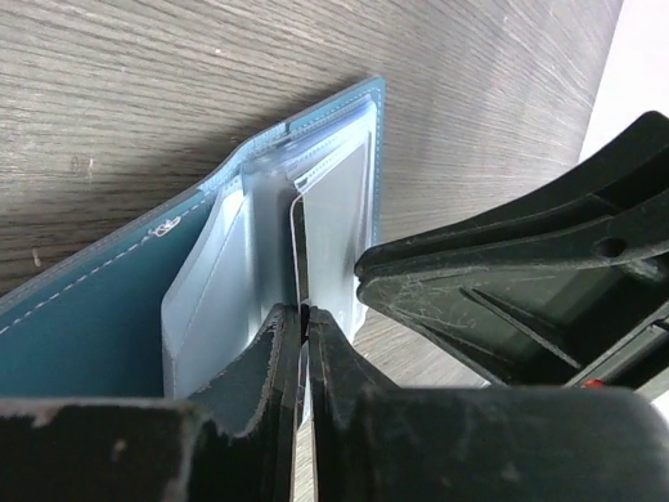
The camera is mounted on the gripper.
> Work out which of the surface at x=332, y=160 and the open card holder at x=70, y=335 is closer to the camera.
open card holder at x=70, y=335
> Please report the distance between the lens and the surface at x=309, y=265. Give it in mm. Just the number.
151
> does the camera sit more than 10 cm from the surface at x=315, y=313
yep
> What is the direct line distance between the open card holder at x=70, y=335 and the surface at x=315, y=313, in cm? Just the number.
6.1
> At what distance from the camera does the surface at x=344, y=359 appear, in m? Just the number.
0.101
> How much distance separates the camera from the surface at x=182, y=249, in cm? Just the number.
12.4
